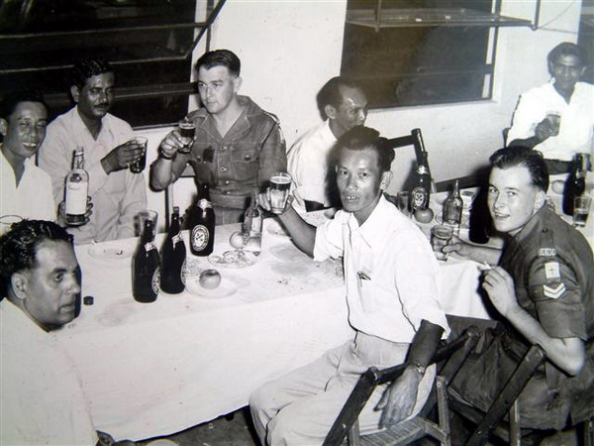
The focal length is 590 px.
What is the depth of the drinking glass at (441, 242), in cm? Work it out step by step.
Opposite edges: (442, 224), (440, 260)
Real size ≈ 18.7 cm
Size in the image = sqrt((442 - 440)^2 + (260 - 224)^2) = 36 px
Depth = focal length * real size / size in the image = 590 * 18.7 / 36 = 306.5 cm
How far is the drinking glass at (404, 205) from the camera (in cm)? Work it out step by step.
Opposite edges: (405, 191), (407, 216)
Real size ≈ 14.9 cm
Size in the image = sqrt((407 - 405)^2 + (216 - 191)^2) = 25 px
Depth = focal length * real size / size in the image = 590 * 14.9 / 25 = 351.6 cm
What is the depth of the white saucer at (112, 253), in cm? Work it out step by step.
Opposite edges: (88, 251), (131, 255)
Real size ≈ 20.0 cm
Size in the image = sqrt((131 - 88)^2 + (255 - 251)^2) = 43 px
Depth = focal length * real size / size in the image = 590 * 20.0 / 43 = 274.4 cm
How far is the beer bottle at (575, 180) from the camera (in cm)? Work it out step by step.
Opposite edges: (580, 153), (571, 215)
Real size ≈ 40.7 cm
Size in the image = sqrt((580 - 571)^2 + (215 - 153)^2) = 63 px
Depth = focal length * real size / size in the image = 590 * 40.7 / 63 = 381.2 cm
